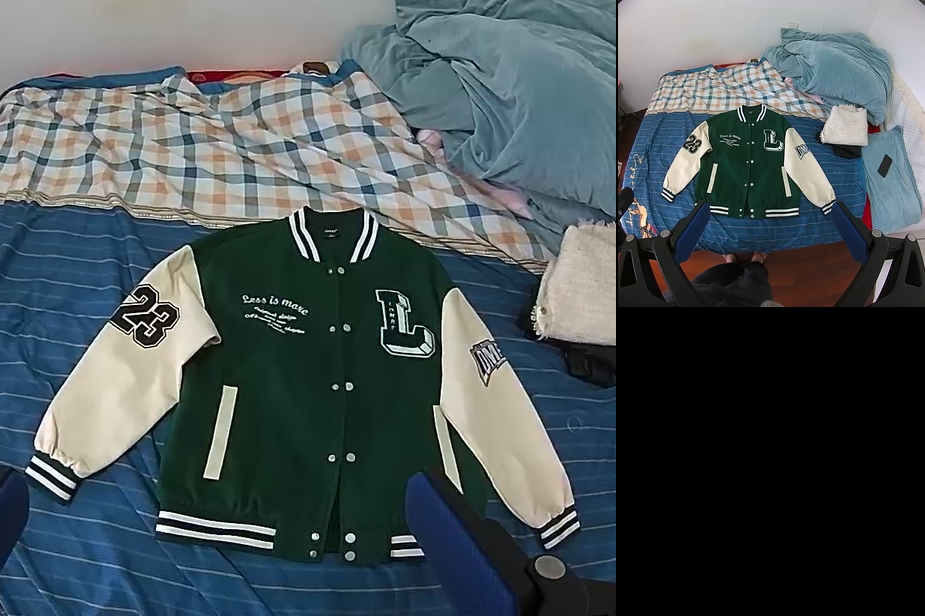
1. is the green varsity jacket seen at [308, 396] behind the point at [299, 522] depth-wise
Yes.
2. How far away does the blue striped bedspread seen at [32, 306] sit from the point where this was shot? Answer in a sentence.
Seen from the camera, the blue striped bedspread seen at [32, 306] lies at a depth of 748 mm.
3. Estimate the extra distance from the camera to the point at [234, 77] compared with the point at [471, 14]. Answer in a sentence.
With the point at [471, 14] set to zero depth, the point at [234, 77] sits at 291 mm.
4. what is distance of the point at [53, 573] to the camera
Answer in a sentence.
The photo places the point at [53, 573] at a depth of 508 mm.
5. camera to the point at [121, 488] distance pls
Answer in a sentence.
The depth at the point at [121, 488] is 597 mm.
